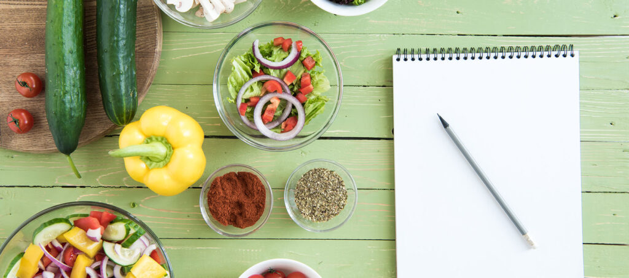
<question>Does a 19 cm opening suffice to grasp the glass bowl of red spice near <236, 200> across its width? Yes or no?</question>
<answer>yes</answer>
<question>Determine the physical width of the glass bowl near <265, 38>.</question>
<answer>Probably around 14.2 cm.</answer>
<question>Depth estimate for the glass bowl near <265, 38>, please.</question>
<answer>Its depth is about 55.3 cm.</answer>
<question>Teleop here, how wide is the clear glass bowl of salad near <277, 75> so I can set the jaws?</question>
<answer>roughly 13.9 cm</answer>
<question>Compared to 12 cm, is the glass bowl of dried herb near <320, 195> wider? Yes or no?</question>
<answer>no</answer>
